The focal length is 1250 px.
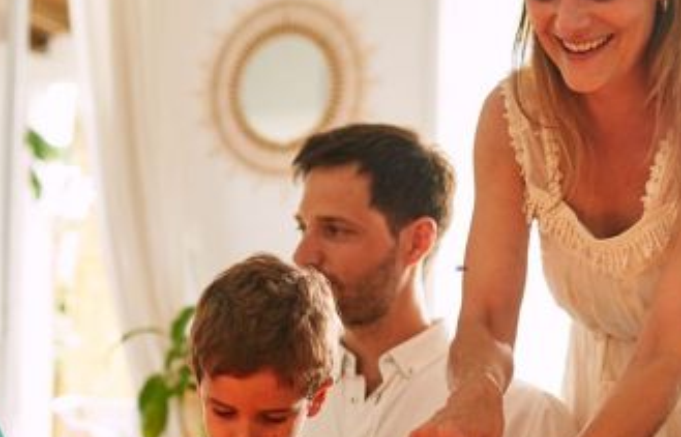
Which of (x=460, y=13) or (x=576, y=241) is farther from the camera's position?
(x=460, y=13)

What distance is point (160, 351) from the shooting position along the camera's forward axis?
4921mm

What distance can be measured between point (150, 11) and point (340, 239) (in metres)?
2.98

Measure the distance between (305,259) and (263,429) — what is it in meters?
0.80

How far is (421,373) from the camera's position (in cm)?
222

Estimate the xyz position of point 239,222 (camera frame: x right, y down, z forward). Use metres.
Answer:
(-0.39, 0.02, 4.90)

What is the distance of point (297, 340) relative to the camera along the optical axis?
1635 mm

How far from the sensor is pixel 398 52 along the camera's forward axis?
4631 millimetres

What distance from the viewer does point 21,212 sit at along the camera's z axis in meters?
5.99

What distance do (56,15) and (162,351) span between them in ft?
12.6

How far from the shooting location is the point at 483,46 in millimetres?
4418

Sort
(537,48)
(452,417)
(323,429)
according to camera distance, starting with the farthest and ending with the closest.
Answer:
(323,429)
(537,48)
(452,417)

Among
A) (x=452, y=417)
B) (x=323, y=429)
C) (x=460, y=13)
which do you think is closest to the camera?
(x=452, y=417)

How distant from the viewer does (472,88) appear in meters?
4.42

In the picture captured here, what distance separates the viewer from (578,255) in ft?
6.38

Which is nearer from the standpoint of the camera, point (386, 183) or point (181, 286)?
point (386, 183)

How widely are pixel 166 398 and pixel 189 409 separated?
0.32 feet

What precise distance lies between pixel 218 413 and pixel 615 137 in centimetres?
80

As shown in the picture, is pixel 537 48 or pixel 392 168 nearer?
pixel 537 48

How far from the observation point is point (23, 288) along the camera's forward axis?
595cm

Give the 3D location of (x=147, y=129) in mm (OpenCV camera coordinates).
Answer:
(-763, -353, 5120)

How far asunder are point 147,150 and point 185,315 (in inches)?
30.4

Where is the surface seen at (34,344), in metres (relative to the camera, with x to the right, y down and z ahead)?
(-1.70, 0.71, 7.15)
